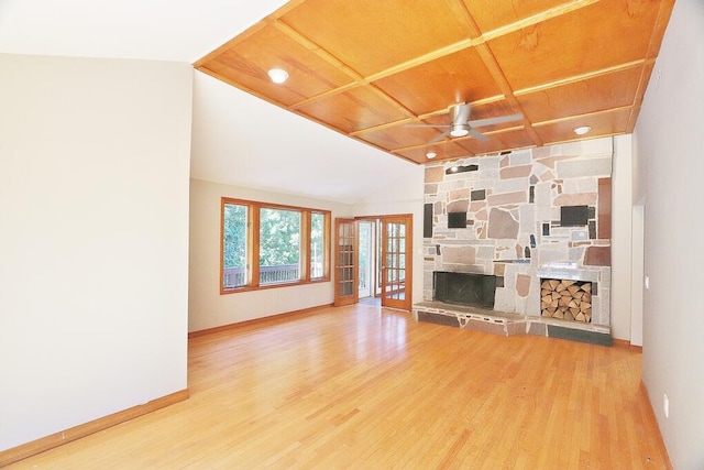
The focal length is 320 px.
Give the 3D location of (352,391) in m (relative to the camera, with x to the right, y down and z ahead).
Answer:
(0.01, 1.46, 2.97)

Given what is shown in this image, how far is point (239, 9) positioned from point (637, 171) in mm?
4457

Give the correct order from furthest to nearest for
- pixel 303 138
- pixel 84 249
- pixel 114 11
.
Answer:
pixel 303 138, pixel 84 249, pixel 114 11

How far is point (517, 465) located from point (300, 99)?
3603 mm

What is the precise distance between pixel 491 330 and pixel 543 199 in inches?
87.3

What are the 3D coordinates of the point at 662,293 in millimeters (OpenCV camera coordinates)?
(2214, 415, 2262)

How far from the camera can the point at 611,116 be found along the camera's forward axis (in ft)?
12.3

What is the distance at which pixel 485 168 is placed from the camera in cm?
554

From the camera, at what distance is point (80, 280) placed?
2.23 m

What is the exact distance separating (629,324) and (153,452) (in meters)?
5.57

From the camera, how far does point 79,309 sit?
87.6 inches

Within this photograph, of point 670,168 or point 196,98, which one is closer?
point 670,168

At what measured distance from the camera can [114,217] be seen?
93.7 inches

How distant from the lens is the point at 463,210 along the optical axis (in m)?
5.75

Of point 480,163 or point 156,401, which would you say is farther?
point 480,163

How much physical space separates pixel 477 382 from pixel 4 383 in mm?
3657

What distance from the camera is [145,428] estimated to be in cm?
233

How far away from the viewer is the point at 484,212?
5539 mm

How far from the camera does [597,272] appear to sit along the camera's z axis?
4.58 metres

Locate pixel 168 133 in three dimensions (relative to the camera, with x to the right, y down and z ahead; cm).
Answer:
(-154, -85, 267)

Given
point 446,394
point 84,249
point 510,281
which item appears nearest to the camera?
point 84,249

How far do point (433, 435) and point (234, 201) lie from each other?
4325mm
